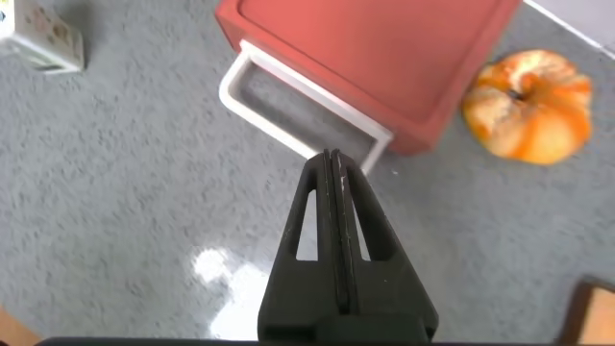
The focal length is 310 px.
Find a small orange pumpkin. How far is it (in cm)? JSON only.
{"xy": [528, 91], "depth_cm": 29.2}
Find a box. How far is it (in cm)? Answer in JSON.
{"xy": [385, 48], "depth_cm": 23.8}
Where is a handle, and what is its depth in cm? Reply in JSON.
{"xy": [287, 96], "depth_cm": 31.4}
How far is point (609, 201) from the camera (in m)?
0.304
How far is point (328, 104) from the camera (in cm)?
27.0
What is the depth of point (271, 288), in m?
0.075
